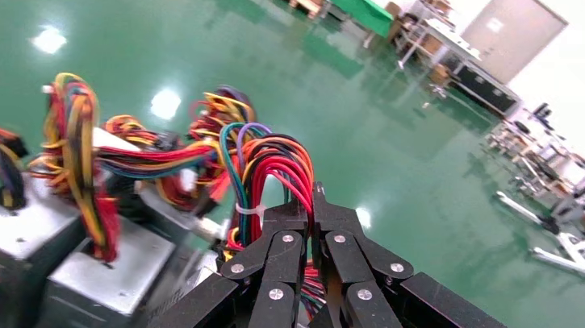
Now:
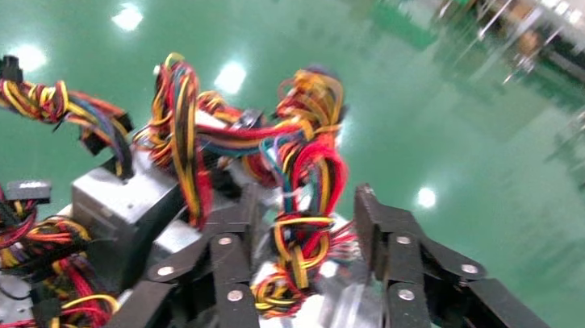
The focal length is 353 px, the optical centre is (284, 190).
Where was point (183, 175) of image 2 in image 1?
[82, 202]
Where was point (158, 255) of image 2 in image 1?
[56, 293]
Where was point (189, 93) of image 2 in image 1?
[83, 113]
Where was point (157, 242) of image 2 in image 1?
[54, 278]
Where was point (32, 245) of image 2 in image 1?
out of view
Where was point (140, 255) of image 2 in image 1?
[35, 295]
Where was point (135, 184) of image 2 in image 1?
[28, 214]
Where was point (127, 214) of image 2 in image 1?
[17, 249]
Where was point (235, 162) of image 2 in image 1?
[149, 186]
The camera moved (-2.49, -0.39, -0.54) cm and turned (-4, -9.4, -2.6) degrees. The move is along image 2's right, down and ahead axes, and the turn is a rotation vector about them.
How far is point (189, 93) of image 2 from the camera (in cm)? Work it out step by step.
Same point in image 1: (83, 113)
Lens distortion: small
With the camera's turn undone = (83, 113) rotated by (4, 9.4, 2.6) degrees = (155, 86)
Shift in x = 155 − 189 = -34 px
Pixels from centre = 155 − 284 = -129 px
Depth = (focal length × move right − pixels from centre × move ahead) ÷ shift = (353 × (-2.49) − (-129) × (-0.54)) ÷ (-34) = (-878.97 − 69.66) ÷ (-34) = -948.63 ÷ (-34) = 27.9 cm
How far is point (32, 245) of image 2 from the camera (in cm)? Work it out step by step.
Same point in image 1: out of view, so can't triangulate
Depth ≈ 23.5 cm
